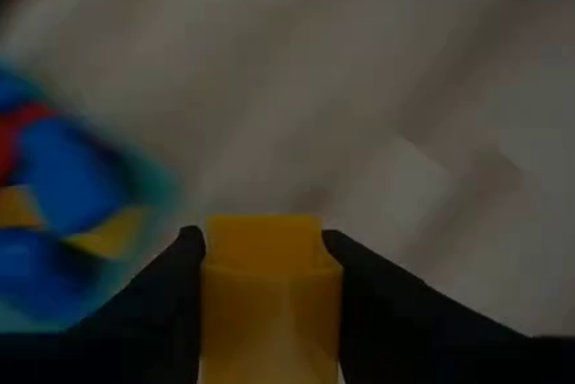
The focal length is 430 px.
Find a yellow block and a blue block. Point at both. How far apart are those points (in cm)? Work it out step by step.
Yellow block: pixel (271, 287), depth ≈ 7.9 cm
Blue block: pixel (79, 194), depth ≈ 20.0 cm
Gap across the image ≈ 8.0 cm
Depth gap = 20.0 - 7.9 = 12.1 cm
Distance = √(gap across the image² + depth gap²) = √(8.0² + 12.1²) = 14.5 cm
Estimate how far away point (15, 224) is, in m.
0.241
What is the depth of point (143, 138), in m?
0.264
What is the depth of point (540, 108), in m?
0.229
